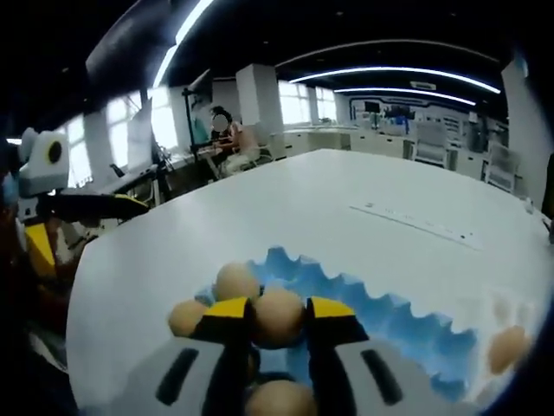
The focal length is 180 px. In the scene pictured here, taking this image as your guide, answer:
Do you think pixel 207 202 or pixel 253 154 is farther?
pixel 253 154

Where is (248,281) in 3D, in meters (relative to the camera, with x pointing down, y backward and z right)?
(0.055, -0.142, -0.025)

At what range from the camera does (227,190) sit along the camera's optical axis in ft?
1.67

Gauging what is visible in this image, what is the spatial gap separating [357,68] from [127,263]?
5.44 meters

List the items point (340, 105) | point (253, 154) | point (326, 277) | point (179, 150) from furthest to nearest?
point (340, 105) > point (179, 150) > point (253, 154) > point (326, 277)

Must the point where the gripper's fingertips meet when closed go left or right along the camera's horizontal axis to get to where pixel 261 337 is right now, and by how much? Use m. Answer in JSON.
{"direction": "left", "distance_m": 0.023}

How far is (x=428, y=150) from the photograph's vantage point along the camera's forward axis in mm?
1517

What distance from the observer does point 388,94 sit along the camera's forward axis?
187.09 inches

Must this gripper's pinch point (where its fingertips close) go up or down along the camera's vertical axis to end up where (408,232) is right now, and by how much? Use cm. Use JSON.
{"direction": "up", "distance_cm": 2.7}

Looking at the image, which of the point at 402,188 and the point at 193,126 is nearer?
the point at 402,188

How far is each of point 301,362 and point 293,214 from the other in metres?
0.27

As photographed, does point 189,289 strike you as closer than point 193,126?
Yes

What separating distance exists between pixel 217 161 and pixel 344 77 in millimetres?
5554

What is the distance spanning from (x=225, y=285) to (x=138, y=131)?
0.70 meters

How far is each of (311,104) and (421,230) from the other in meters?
6.50

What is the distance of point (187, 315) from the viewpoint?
0.11 metres

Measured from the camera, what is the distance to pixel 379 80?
13.722 ft

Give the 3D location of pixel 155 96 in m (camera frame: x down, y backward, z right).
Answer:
(-2.669, -2.743, -2.798)

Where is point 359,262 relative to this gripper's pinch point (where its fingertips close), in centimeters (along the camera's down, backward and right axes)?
(0.4, -7.8, 8.9)

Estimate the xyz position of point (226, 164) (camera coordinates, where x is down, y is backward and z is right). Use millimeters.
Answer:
(-603, -2053, -631)

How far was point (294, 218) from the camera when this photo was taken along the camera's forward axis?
12.62 inches

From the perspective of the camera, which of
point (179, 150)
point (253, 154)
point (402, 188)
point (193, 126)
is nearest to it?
point (402, 188)

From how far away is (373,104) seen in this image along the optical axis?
4.11 m

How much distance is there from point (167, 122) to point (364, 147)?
403.0 cm

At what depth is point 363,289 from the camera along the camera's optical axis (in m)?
0.14

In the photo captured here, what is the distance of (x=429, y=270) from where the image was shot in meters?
0.16

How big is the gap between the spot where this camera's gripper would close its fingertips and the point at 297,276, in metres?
0.04
